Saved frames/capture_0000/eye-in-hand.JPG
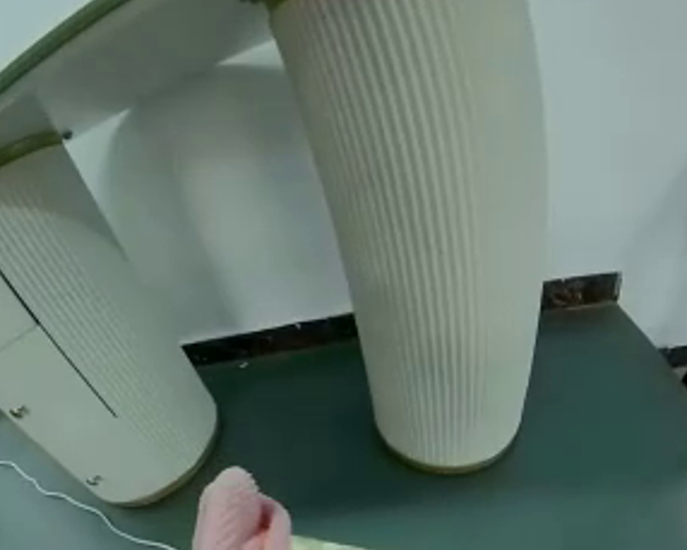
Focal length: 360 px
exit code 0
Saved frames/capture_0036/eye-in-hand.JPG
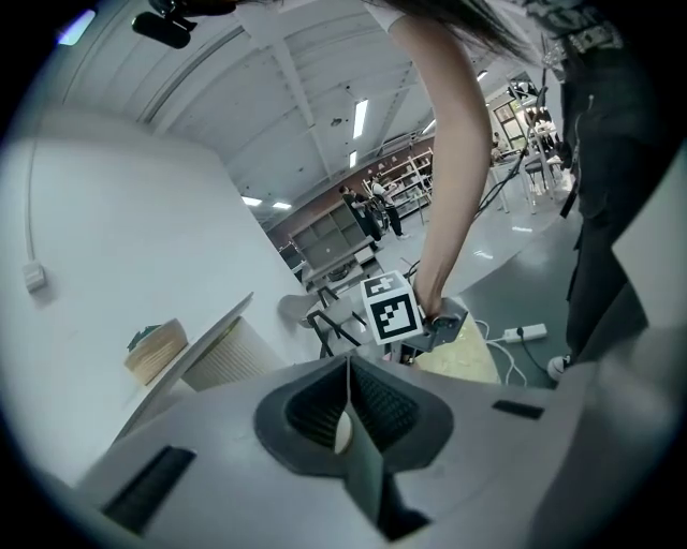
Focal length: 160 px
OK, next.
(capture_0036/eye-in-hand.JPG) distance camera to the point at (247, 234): 154 cm
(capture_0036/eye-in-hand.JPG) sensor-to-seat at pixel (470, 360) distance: 26 cm
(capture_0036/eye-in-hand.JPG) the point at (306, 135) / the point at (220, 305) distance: 334 cm
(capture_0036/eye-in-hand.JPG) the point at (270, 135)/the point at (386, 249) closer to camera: The point at (270, 135)
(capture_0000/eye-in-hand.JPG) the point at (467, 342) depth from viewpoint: 48 cm
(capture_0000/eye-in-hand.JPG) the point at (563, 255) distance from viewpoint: 92 cm
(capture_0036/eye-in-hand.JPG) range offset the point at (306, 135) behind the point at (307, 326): 125 cm
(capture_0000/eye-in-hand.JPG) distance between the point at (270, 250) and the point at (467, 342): 58 cm
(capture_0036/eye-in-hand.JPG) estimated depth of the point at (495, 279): 87 cm
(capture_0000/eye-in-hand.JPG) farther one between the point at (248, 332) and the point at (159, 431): The point at (248, 332)
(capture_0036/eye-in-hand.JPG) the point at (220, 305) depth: 87 cm
